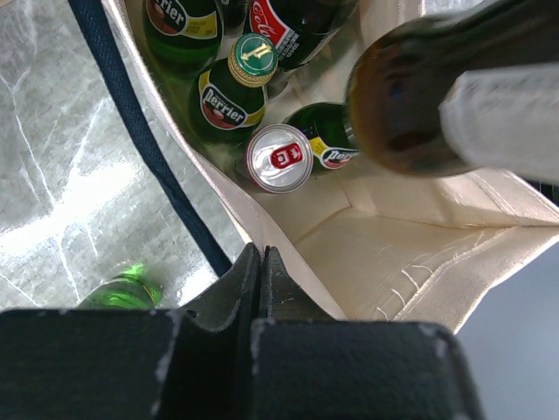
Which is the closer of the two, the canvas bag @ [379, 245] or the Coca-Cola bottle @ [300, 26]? the Coca-Cola bottle
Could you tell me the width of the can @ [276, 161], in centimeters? about 5.1 cm
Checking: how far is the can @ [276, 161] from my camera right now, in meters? about 0.255 m
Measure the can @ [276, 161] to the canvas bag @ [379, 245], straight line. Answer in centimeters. about 10.2 cm
